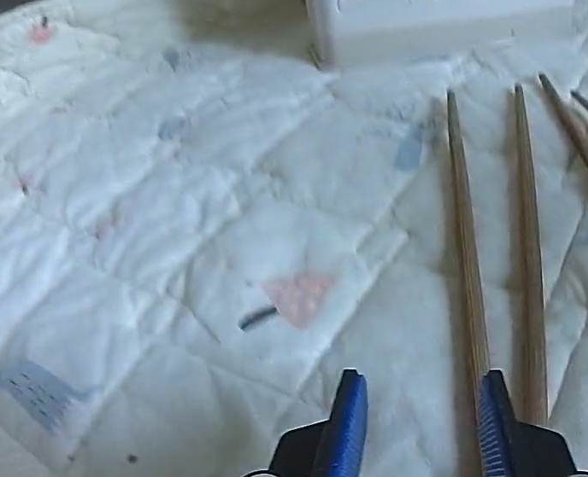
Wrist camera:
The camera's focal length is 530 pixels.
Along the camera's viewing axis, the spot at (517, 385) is 0.147 metres out.
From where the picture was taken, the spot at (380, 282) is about 0.189 metres away.
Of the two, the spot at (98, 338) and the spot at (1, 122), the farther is the spot at (1, 122).
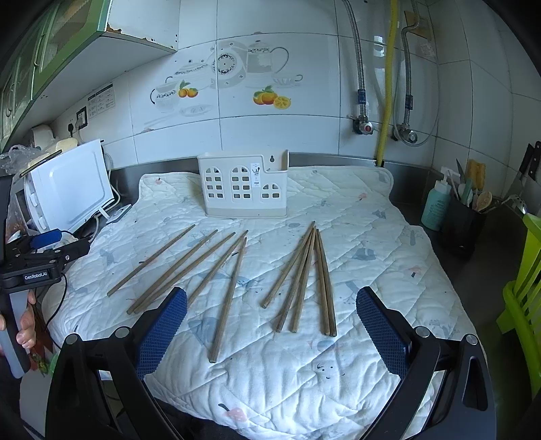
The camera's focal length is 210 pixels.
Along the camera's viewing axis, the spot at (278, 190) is 0.433 metres out.
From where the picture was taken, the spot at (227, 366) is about 0.186 metres away.
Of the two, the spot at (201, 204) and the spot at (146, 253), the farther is the spot at (201, 204).
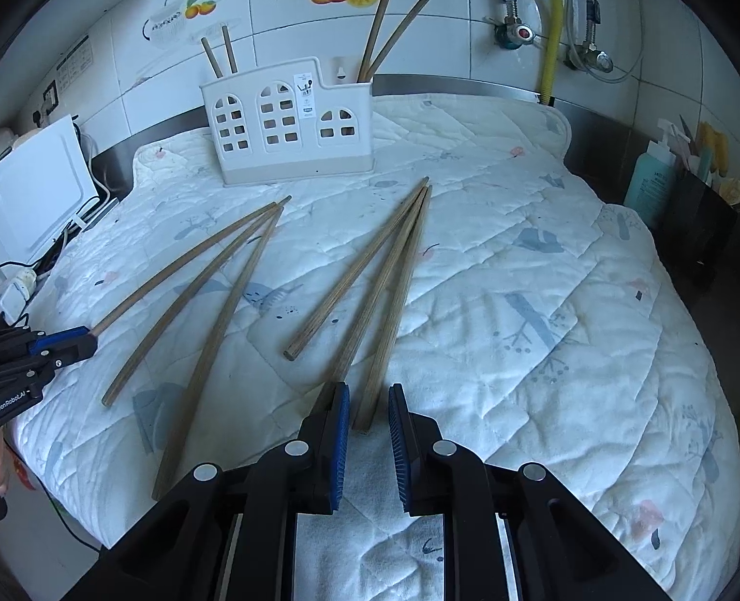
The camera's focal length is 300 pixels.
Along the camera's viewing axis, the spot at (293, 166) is 0.306 metres out.
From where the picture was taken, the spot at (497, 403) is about 0.119 metres away.
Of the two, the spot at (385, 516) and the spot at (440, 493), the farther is the spot at (385, 516).
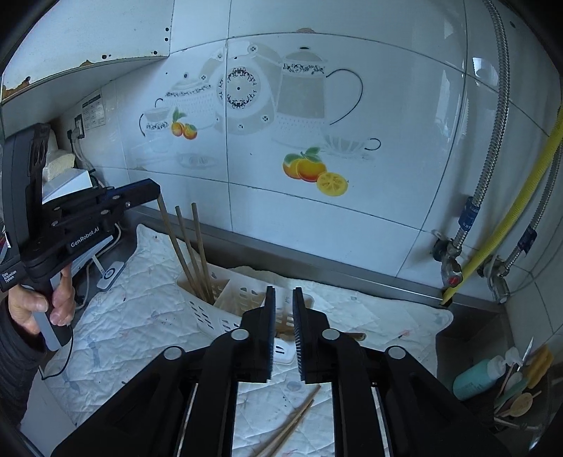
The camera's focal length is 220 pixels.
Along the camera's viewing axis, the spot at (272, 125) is 0.279 metres out.
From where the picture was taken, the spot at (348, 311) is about 0.388 metres away.
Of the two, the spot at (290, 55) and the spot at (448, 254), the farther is the spot at (448, 254).
